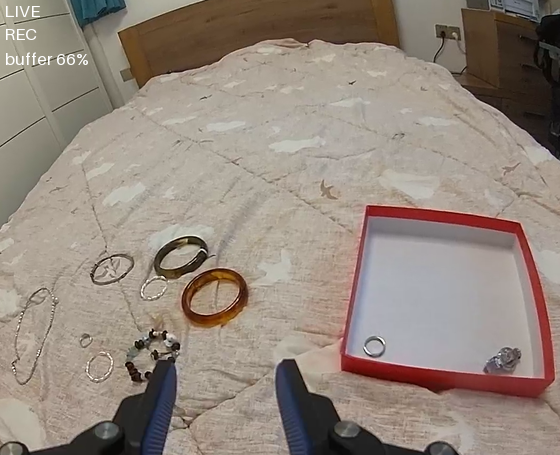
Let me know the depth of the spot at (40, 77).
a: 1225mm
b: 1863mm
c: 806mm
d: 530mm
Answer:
a
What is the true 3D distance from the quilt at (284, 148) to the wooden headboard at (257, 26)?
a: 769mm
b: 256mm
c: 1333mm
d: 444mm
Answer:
c
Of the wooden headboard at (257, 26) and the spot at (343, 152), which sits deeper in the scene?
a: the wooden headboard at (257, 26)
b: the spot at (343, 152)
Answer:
a
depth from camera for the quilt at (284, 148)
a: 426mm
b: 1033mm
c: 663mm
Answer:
c
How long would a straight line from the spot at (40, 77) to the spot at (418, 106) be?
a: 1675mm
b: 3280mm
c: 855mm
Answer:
a
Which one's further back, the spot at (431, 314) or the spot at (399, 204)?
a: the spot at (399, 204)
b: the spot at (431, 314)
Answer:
a
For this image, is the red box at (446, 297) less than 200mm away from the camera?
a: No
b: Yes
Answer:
a
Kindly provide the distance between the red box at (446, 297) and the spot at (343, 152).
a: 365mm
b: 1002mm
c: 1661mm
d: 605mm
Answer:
a
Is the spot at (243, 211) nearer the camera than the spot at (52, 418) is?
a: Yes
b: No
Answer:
b
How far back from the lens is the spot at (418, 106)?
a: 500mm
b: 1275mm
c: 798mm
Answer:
c
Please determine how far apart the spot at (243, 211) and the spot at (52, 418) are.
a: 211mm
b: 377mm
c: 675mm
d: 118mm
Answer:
b
